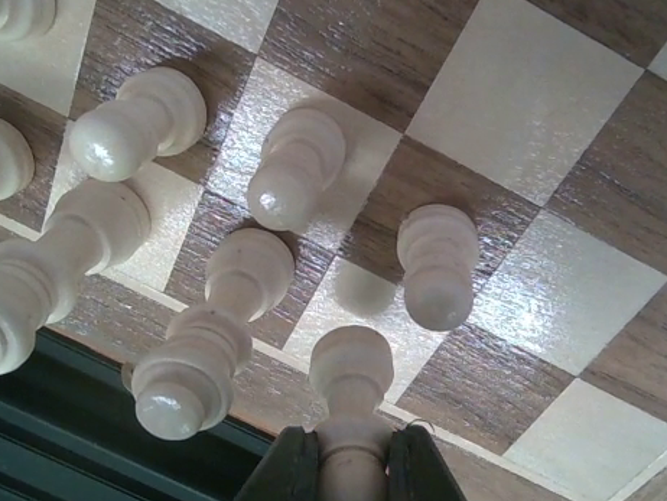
### What's the depth of pixel column 529, row 481 in this frame, in centimetres? Just the number.
14.2

### Nearer to camera: pixel column 650, row 482, or pixel column 445, row 481?
pixel column 445, row 481

### Depth-wise, which is further back, pixel column 354, row 19 or pixel column 650, row 404?
pixel column 650, row 404

### In this photo, does pixel column 363, row 465 lie less than 10 cm from the point the shot was taken from?
yes

### Give the depth of pixel column 238, row 368 relative to the camera. Measure in centimetres. Just the number.
9.3

